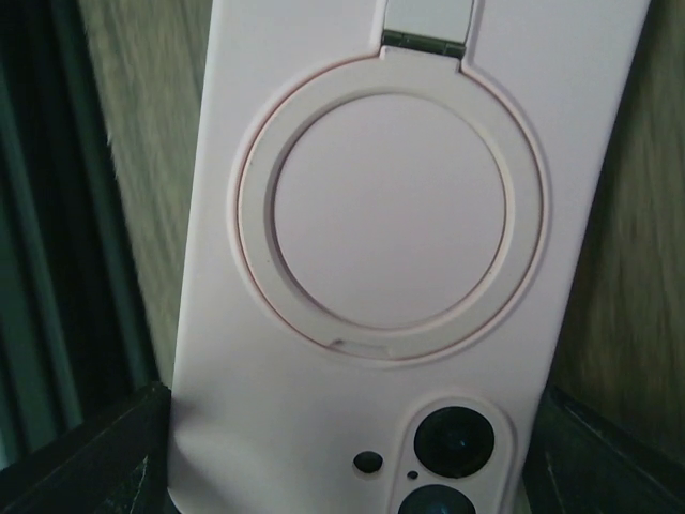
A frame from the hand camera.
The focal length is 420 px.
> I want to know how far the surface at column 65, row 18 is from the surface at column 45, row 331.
0.114 m
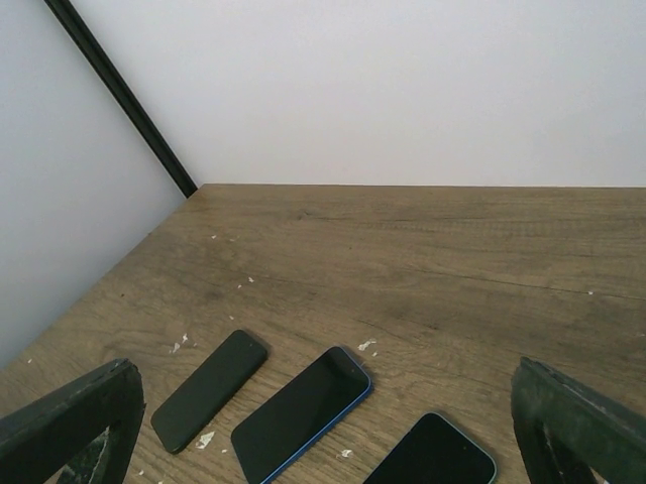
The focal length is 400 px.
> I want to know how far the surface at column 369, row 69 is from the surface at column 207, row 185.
0.554 m
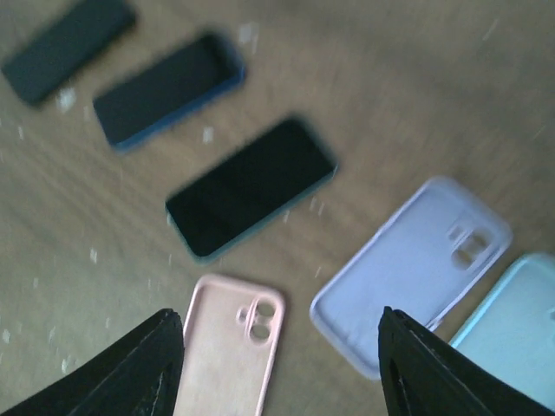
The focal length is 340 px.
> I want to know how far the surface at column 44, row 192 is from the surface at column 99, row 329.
0.144 m
